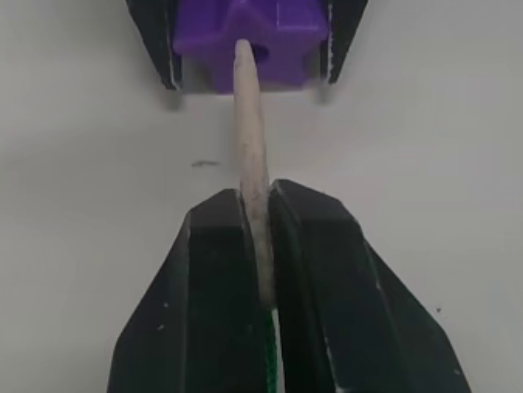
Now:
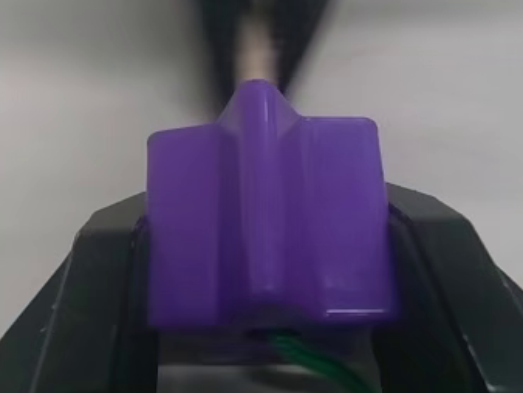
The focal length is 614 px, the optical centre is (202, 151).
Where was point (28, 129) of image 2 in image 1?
[49, 6]
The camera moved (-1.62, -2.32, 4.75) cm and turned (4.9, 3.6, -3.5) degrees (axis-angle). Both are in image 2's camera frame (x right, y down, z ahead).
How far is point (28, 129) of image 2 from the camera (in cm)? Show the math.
Match in image 1: (49, 6)
Lens distortion: small
Without the rotation = (49, 6) rotated by (-4.9, -3.6, 3.5) degrees = (18, 48)
Disparity in y = 48 − 129 = -81 px
Pixels from centre = 48 − 151 = -103 px
Depth = (focal length × move down − pixels from centre × move ahead) / disparity = (614 × (-2.32) − (-103) × 4.75) / (-81) = (-1424.48 − (-489.25)) / (-81) = -935.23 / (-81) = 11.5 cm
